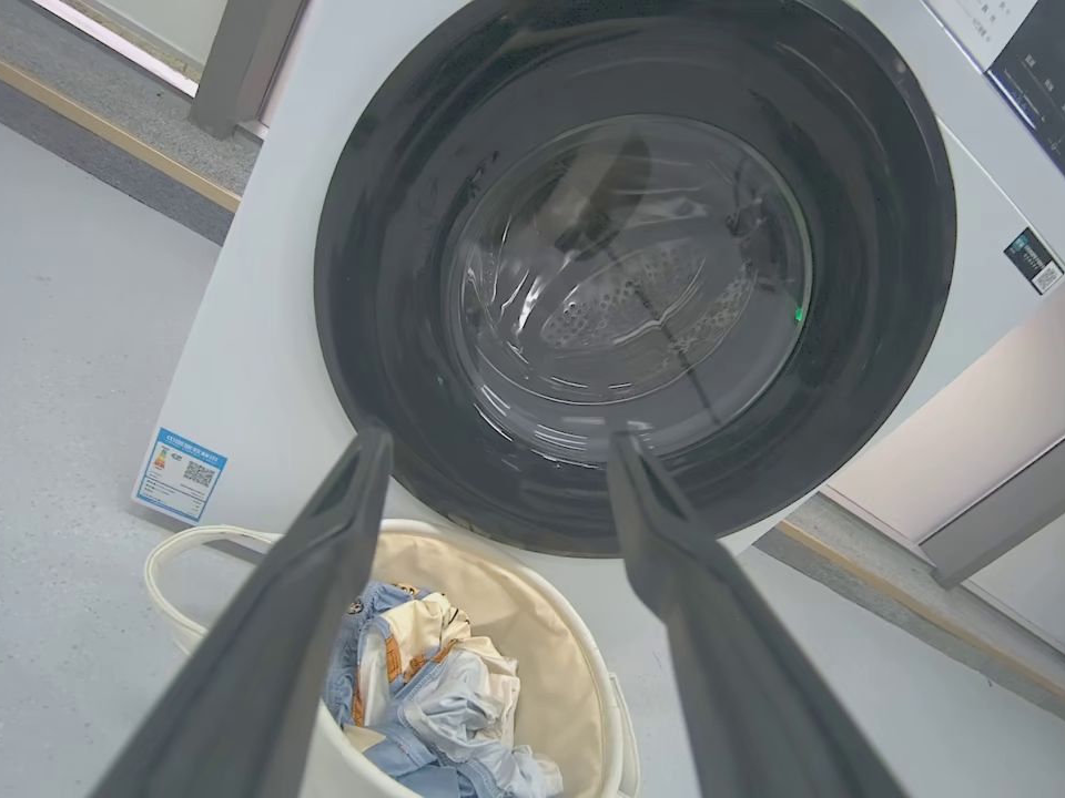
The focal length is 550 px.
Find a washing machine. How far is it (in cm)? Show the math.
Position in the image: (675, 223)
Edges: (271, 128), (957, 374)
Apparent size = √((957 - 271)² + (374 - 128)²) = 729 px
Actual size ≈ 61.3 cm
Distance = focal length · actual size / apparent size = 550 · 61.3 / 729 = 46.2 cm
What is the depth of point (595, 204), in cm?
44.8
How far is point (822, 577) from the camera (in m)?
1.561
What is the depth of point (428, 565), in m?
0.568
